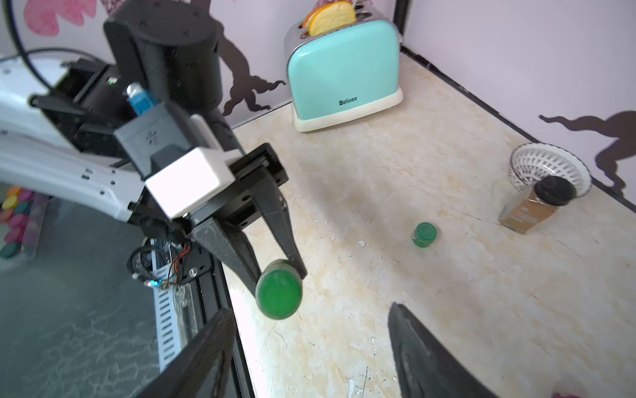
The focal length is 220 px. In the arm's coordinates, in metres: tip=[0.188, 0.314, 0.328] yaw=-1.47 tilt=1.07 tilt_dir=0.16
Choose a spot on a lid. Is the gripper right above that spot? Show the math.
Lid: pixel (555, 189)
Where the gripper would land: (330, 347)
Error right in the picture: about 0.337 m
Error up in the picture: about 0.177 m
Picture right, in the arm's axes = (cos(yaw), sin(yaw)) = (cos(-1.47), sin(-1.47)) = (0.101, -0.995)
Picture up, in the arm's axes = (-sin(yaw), cos(yaw)) = (0.995, 0.101)
Move = error right * picture right + error up * picture up = 0.337 * (0.101, -0.995) + 0.177 * (0.995, 0.101) = (0.210, -0.317) m
Goal = tip + move = (0.188, 0.314) + (0.210, -0.317) = (0.398, -0.003) m
Distance to move = sqrt(0.210^2 + (-0.317)^2) = 0.380 m
Lined up (within 0.02 m)? 0.380 >= 0.02, so no
